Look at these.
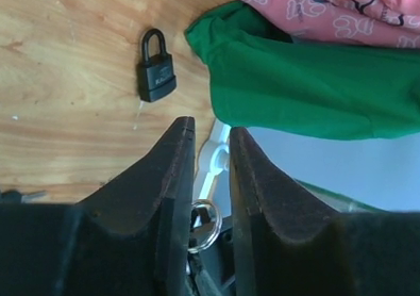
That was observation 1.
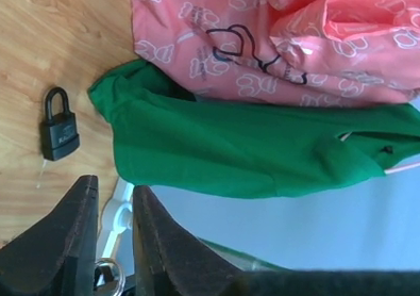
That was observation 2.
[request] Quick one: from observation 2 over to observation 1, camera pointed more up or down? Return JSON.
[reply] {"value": "down"}
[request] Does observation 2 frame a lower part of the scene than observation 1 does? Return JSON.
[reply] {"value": "no"}
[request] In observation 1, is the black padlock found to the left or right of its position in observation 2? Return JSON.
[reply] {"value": "right"}
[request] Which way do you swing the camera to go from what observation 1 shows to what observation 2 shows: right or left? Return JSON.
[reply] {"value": "right"}
